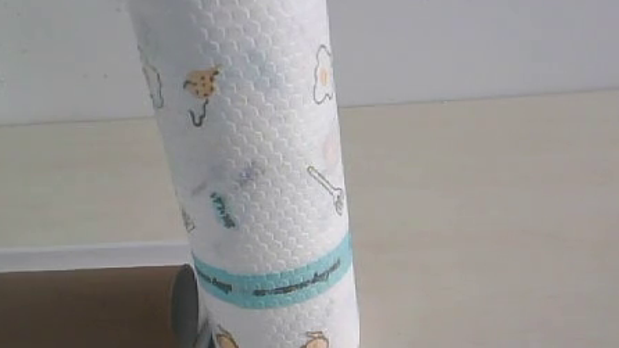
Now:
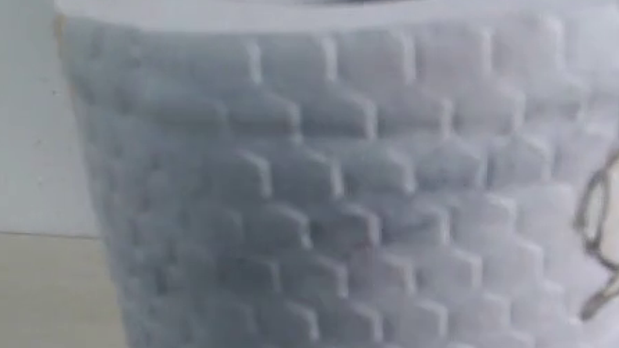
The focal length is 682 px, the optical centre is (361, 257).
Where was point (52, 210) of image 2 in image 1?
[9, 102]
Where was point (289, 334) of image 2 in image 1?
out of view
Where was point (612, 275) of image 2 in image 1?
out of view
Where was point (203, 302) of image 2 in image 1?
out of view
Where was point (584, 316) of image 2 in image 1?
out of view
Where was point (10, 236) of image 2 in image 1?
out of view
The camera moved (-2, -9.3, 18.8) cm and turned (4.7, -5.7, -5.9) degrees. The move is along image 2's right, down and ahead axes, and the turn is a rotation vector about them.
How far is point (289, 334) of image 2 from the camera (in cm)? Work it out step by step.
In image 1: out of view, so can't triangulate
Estimated depth ~ 7.1 cm
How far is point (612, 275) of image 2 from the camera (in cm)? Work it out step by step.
In image 1: out of view, so can't triangulate
Estimated depth ~ 7.5 cm
